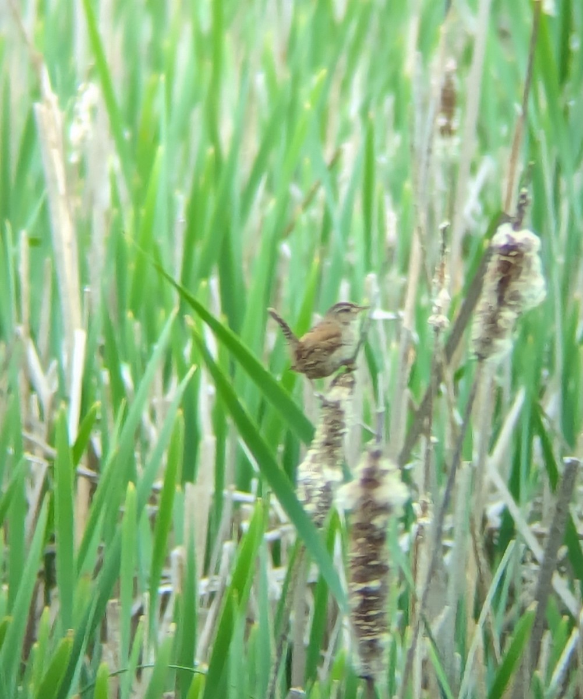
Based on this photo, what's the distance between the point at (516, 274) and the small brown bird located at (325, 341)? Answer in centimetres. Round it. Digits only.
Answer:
18
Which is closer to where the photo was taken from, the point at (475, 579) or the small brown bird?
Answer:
small brown bird
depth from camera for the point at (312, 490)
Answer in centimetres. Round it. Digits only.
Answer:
117
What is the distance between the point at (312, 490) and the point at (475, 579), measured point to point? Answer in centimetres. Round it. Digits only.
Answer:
39
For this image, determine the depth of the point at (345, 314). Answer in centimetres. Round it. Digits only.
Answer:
119
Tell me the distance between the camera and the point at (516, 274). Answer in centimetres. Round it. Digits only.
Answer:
116
